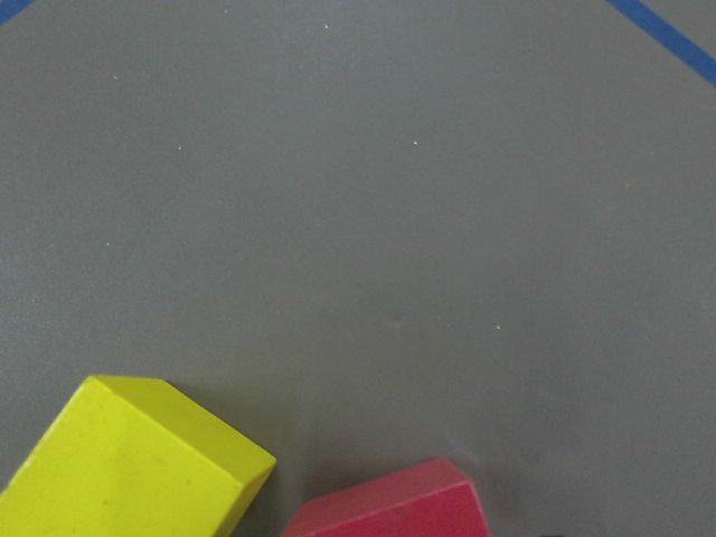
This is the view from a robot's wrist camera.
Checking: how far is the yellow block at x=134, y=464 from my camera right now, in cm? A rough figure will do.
About 12 centimetres
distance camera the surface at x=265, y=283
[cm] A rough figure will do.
About 19 centimetres
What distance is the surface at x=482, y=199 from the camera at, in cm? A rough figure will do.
About 19 centimetres
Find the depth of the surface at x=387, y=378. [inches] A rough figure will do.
About 7 inches
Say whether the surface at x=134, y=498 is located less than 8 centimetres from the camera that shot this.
No
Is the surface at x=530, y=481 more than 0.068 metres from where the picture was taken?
Yes
